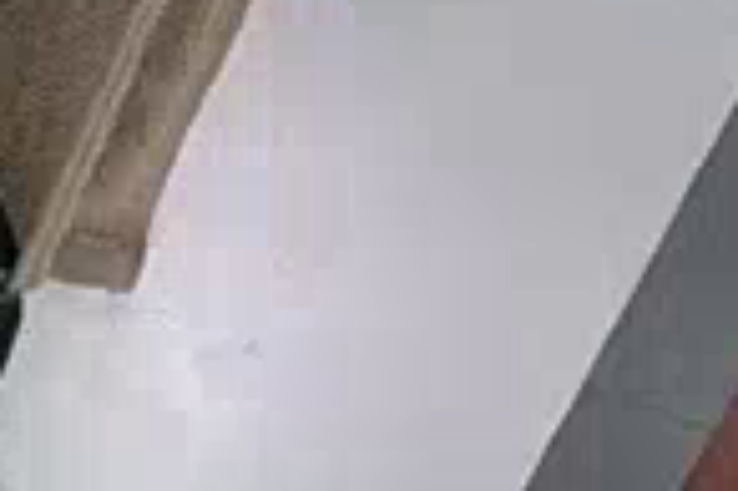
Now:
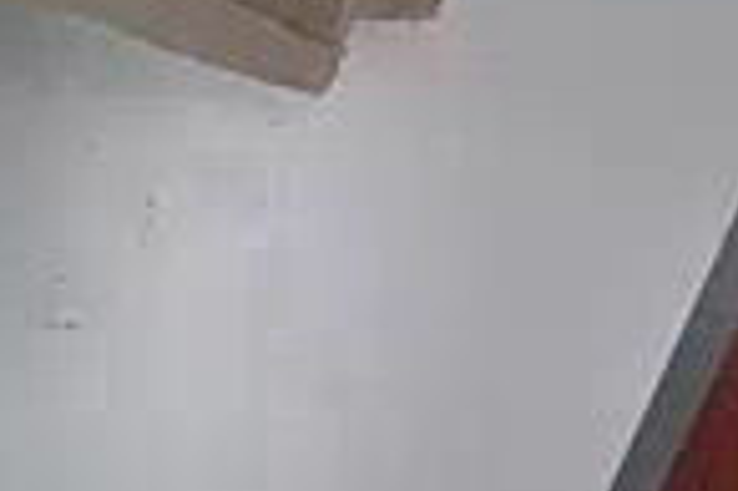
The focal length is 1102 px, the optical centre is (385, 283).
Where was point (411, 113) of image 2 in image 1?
[254, 163]
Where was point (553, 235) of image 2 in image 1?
[412, 306]
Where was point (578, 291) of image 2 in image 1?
[439, 367]
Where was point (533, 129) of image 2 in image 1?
[391, 194]
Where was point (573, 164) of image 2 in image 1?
[436, 235]
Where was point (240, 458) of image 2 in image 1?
out of view
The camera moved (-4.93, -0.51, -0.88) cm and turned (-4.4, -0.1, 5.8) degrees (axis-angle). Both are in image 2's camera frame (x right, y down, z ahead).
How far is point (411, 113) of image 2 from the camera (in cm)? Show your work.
In image 1: (254, 163)
Lens distortion: small
Without the rotation = (254, 163) rotated by (4.4, 0.1, -5.8) degrees = (239, 91)
Disparity in x = 239 − 411 = -172 px
Pixels from centre = 239 − 385 = -146 px
Depth = (focal length × move right − pixels from centre × move ahead) ÷ disparity = (1102 × (-4.93) − (-146) × (-0.88)) ÷ (-172) = (-5432.86 − 128.48) ÷ (-172) = -5561.34 ÷ (-172) = 32.3 cm
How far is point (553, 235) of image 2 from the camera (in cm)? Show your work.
In image 1: (412, 306)
Lens distortion: small
Without the rotation = (412, 306) rotated by (4.4, 0.1, -5.8) degrees = (412, 218)
Disparity in x = 412 − 553 = -141 px
Pixels from centre = 412 − 385 = 27 px
Depth = (focal length × move right − pixels from centre × move ahead) ÷ disparity = (1102 × (-4.93) − 27 × (-0.88)) ÷ (-141) = (-5432.86 − (-23.76)) ÷ (-141) = -5409.1 ÷ (-141) = 38.4 cm
